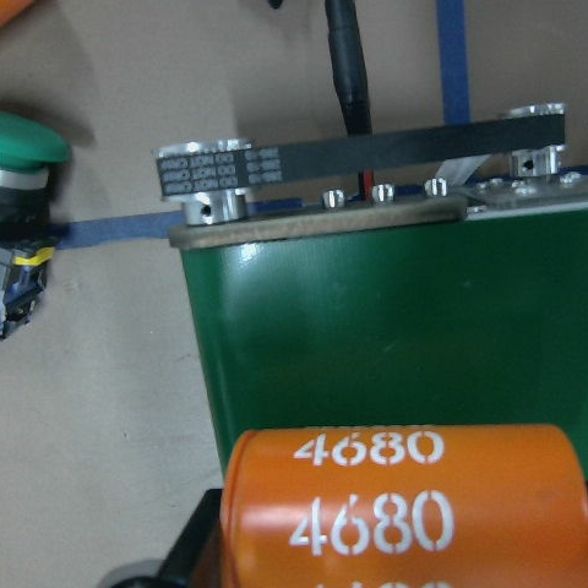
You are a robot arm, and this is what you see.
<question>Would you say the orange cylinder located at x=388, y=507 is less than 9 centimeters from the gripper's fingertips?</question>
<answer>Yes.</answer>
